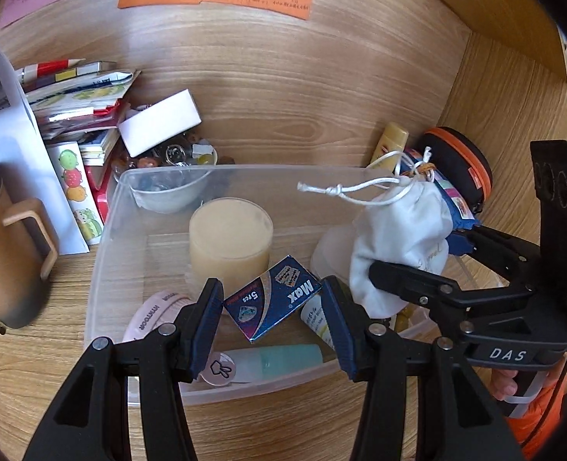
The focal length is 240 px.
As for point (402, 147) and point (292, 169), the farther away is point (402, 147).
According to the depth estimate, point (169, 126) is seventeen centimetres from the camera.
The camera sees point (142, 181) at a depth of sixteen centimetres.
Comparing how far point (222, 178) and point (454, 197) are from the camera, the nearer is point (222, 178).
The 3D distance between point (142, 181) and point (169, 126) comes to five centimetres.
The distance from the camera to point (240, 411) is twelve centimetres.
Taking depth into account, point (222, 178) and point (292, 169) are six centimetres apart.
